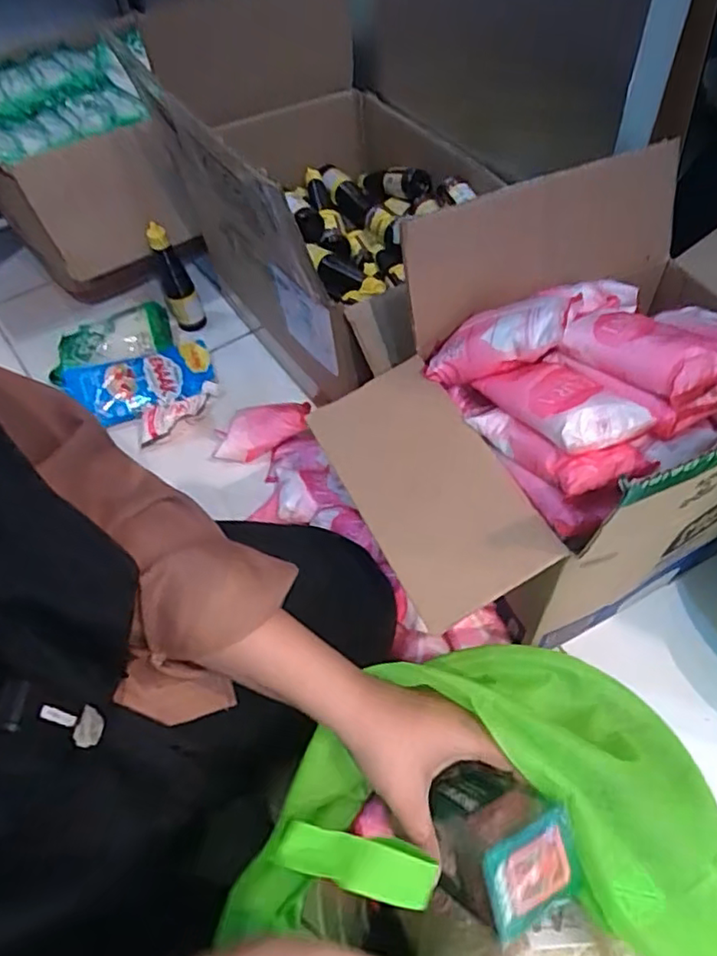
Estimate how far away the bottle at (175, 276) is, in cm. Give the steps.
Endpoints: (150, 221), (195, 332)
Actual size ≈ 17.1 cm
Size in the image = √((195 − 150)² + (332 − 221)²) = 120 px
Focal length ≈ 610 px
Depth = focal length × actual size ÷ size in the image = 610 × 17.1 ÷ 120 = 86.9 cm
